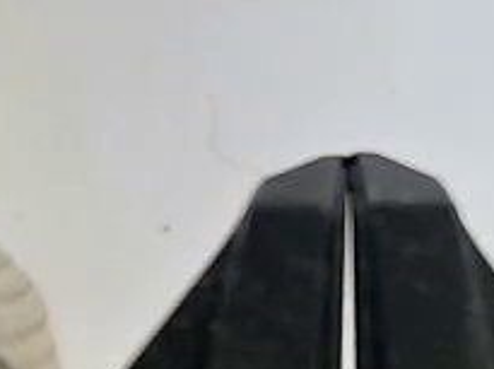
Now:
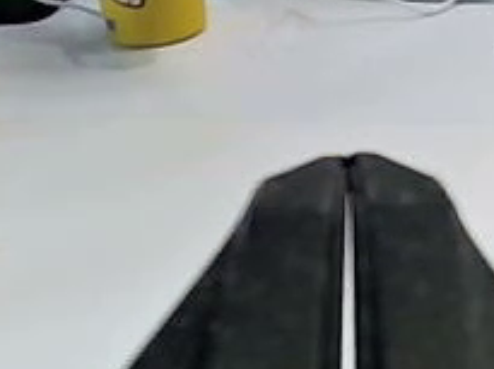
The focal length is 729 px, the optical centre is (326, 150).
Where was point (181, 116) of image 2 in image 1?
out of view
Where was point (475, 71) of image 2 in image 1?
out of view
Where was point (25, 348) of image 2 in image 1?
out of view
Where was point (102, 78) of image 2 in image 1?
out of view
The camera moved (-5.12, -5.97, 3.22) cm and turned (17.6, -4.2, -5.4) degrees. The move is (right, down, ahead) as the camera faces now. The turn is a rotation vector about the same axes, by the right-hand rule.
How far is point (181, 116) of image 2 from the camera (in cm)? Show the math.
Same point in image 1: out of view, so can't triangulate
Depth by eye ≈ 39.2 cm
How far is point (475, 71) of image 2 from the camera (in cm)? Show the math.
Same point in image 1: out of view, so can't triangulate
Depth by eye ≈ 40.9 cm
